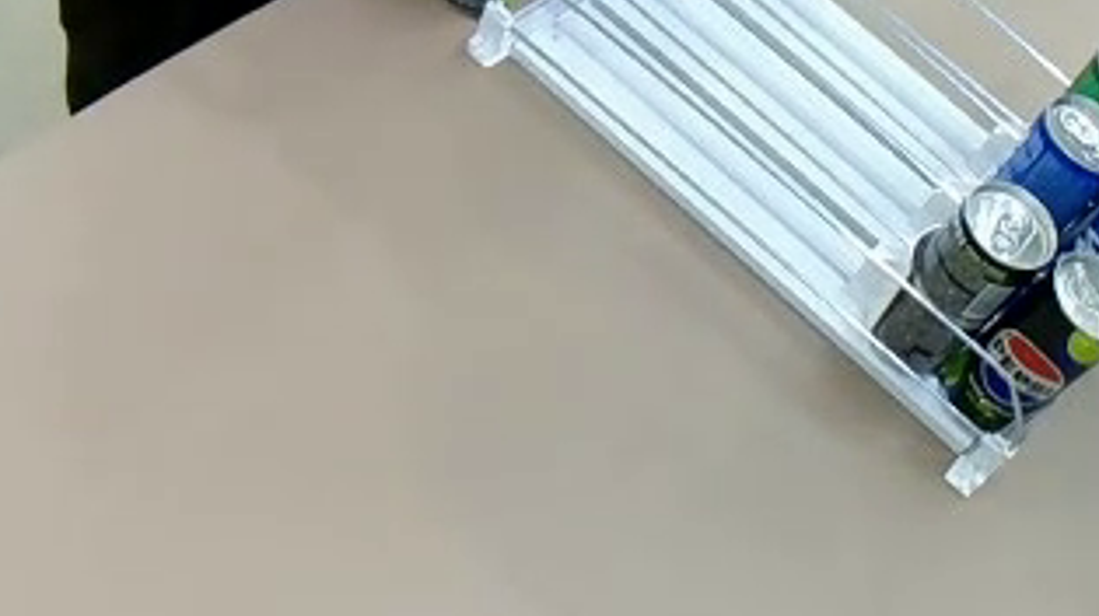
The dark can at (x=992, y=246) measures 0.051 m across.
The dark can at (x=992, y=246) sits 0.602 m from the camera.
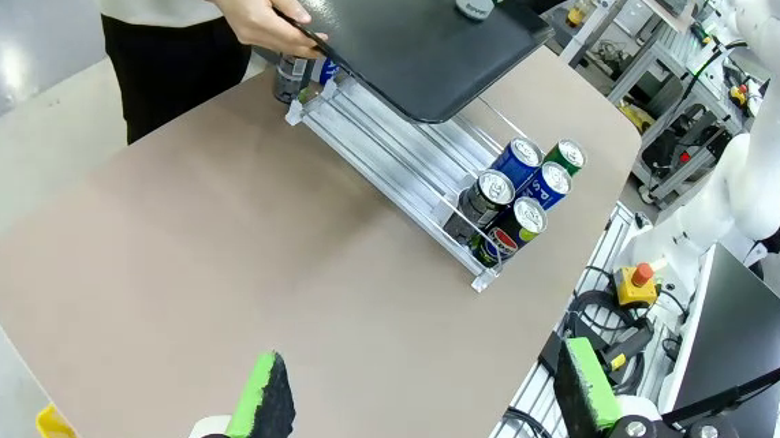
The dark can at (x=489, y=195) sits 0.602 m from the camera.
